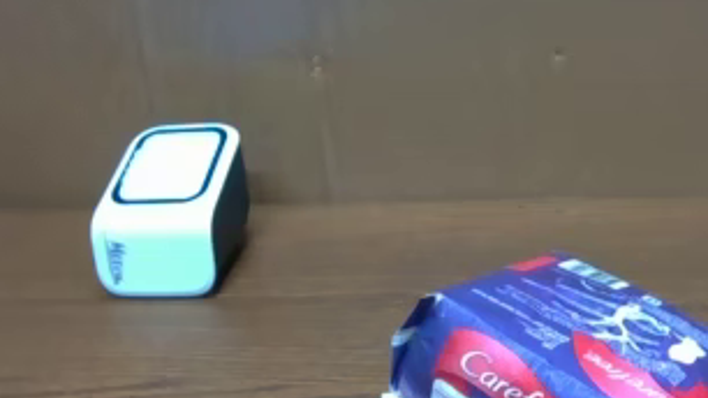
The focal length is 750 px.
Operator: Estimate how far from the lens the white scanner at (170, 214) is. Round it.
Robot: 0.52 m
Operator: Which is the far one, the spot at (301, 251) or the blue packet at (588, 394)?
Robot: The spot at (301, 251)
Operator: How much distance separates the camera from the spot at (614, 65)? Round it.
Robot: 0.57 m
Operator: What distance is there between the spot at (301, 251) and the blue packet at (588, 394)? Round it.
Robot: 0.34 m
Operator: the spot at (570, 26) vs the spot at (660, 359), which is further away
Robot: The spot at (570, 26)
Operator: What's the range from the camera to the spot at (507, 33)? Round it.
Robot: 0.58 m
Operator: Estimate the camera's range to the spot at (385, 93). Round it.
Robot: 0.62 m
Operator: Looking at this photo, what's the depth of the spot at (413, 77)? Round it.
Robot: 0.61 m
